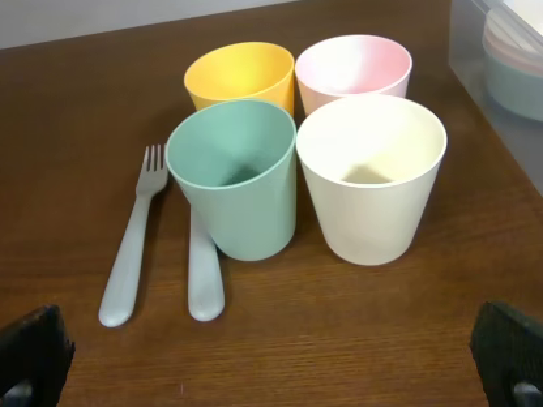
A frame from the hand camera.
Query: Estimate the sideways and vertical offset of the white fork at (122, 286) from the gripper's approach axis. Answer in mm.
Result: The gripper should go 98 millimetres left and 111 millimetres down.
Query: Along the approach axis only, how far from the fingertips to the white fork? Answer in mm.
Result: Roughly 142 millimetres ahead of the tips.
